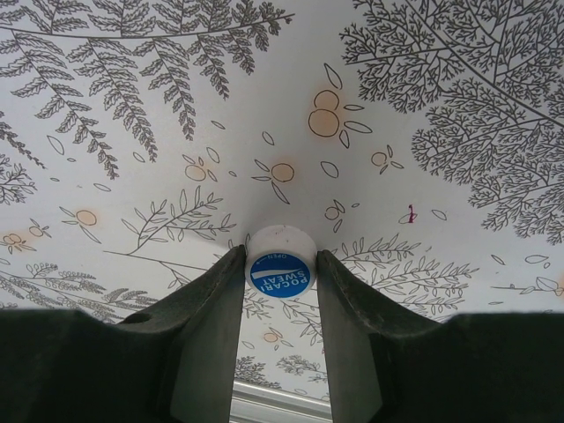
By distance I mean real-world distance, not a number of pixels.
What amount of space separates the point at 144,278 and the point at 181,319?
0.346 ft

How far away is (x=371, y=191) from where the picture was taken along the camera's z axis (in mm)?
133

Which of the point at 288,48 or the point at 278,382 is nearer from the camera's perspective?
the point at 288,48

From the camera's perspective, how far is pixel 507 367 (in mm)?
31

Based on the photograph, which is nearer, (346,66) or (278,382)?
(346,66)

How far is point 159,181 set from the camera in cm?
13.8

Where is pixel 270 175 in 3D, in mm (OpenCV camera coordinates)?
(-5, -13, 133)

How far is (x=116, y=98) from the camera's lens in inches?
4.76

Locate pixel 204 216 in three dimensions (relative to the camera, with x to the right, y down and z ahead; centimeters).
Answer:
(-3.3, 0.3, 14.5)

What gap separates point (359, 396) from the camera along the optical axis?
6.9cm

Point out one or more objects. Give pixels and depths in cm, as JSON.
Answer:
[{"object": "blue label", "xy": [279, 262], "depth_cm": 13.6}]

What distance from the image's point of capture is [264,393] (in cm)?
21.4

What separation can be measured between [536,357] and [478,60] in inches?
4.07

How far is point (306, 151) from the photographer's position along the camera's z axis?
127 millimetres

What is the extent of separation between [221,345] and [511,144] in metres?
0.12

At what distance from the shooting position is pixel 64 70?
0.12 meters

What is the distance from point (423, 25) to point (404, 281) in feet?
0.34

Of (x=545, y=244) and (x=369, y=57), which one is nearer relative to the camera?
(x=369, y=57)
